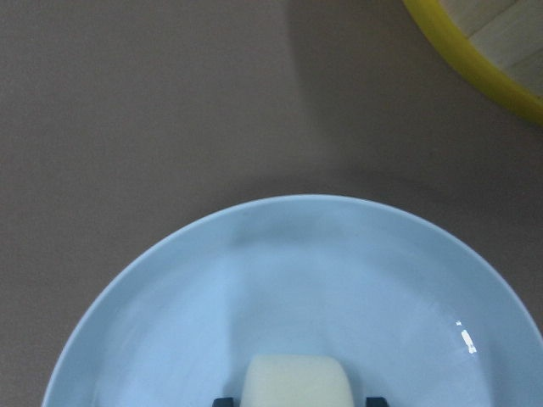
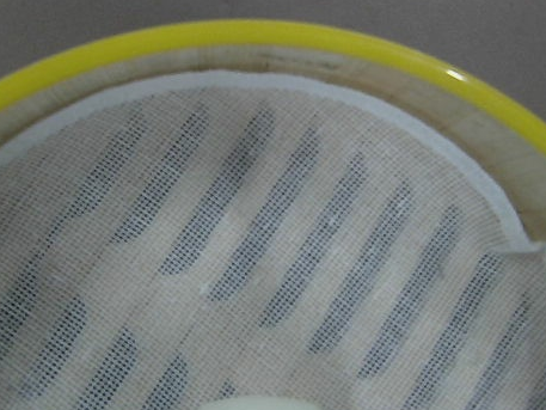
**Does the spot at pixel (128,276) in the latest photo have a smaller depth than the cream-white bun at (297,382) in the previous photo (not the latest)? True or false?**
False.

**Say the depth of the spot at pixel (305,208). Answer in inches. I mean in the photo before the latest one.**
About 5.4 inches.

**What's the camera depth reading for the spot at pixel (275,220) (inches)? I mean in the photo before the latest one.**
About 5.5 inches.

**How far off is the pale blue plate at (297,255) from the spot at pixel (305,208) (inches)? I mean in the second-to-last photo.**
About 0.9 inches.

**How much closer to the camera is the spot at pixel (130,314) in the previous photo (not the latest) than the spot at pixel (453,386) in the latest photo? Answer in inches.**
0.9 inches.

